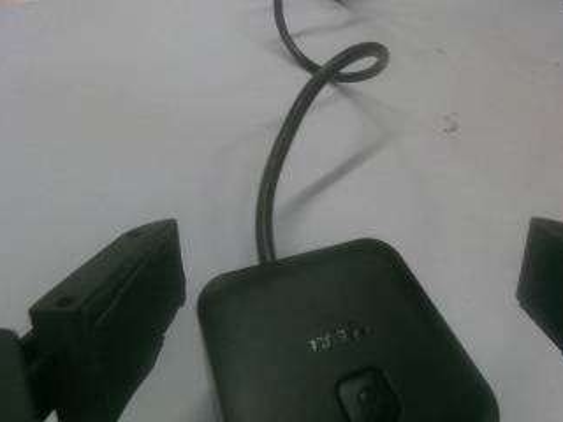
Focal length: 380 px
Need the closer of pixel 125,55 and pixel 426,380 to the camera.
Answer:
Pixel 426,380.
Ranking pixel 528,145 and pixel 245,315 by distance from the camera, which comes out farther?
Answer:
Pixel 528,145.
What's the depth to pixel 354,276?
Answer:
Roughly 10.7 cm.
